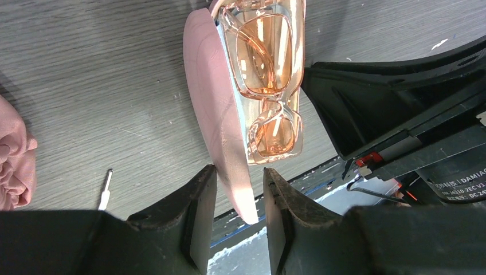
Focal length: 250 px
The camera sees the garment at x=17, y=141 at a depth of 120 millimeters.
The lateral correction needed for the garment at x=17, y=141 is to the left.
